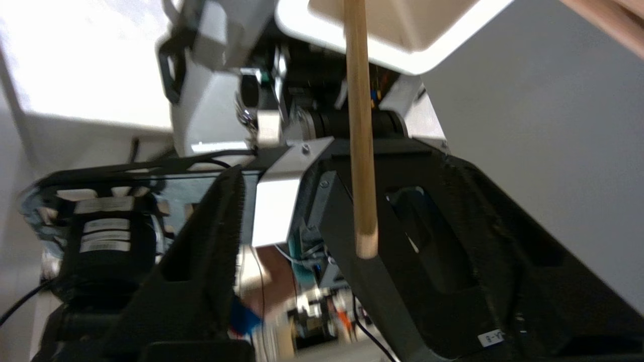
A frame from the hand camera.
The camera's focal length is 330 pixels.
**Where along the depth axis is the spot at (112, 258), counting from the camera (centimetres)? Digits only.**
31.0

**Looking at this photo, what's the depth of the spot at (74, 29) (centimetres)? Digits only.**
68.4

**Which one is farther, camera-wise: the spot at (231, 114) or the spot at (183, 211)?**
spot at (231, 114)

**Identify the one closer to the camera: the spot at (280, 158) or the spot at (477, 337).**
spot at (477, 337)

